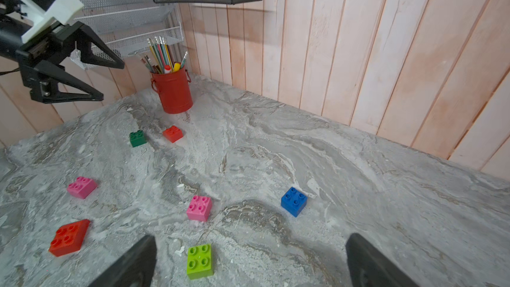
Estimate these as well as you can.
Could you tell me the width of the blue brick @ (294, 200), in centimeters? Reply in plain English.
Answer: The blue brick @ (294, 200) is approximately 3.5 cm in width.
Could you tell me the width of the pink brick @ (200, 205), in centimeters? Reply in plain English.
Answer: The pink brick @ (200, 205) is approximately 3.7 cm in width.
